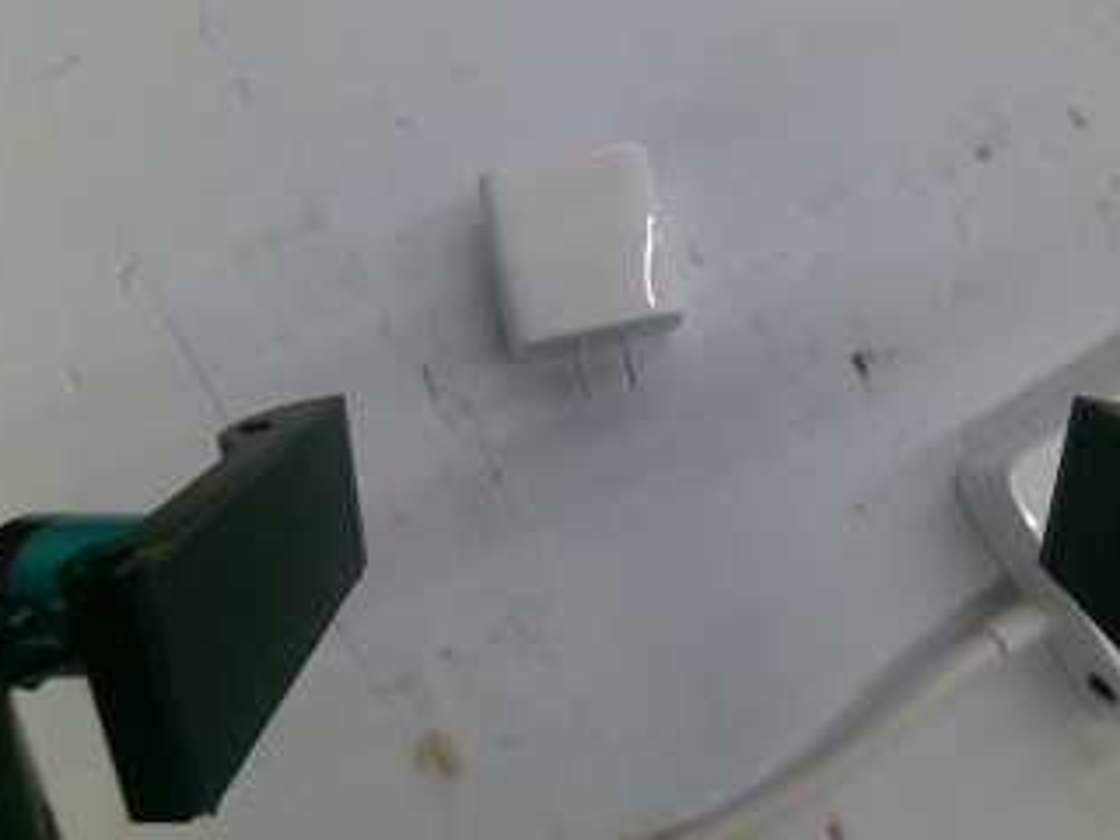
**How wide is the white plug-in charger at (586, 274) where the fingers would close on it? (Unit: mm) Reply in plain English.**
The physical width of the white plug-in charger at (586, 274) comes out to 43 millimetres.

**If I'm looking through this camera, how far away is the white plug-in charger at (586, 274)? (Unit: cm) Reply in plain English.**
Relative to the camera, the white plug-in charger at (586, 274) sits at a depth of 20.0 centimetres.

